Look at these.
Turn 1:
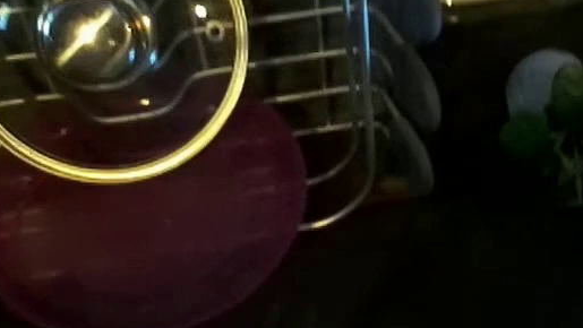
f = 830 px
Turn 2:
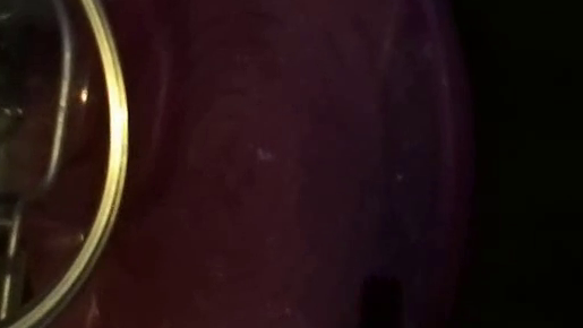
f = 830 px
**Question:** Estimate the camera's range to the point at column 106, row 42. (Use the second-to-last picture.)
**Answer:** 43.8 cm

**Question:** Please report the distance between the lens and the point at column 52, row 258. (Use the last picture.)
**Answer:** 28.2 cm

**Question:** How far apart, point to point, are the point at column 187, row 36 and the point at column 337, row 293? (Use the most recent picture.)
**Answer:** 8.7 cm

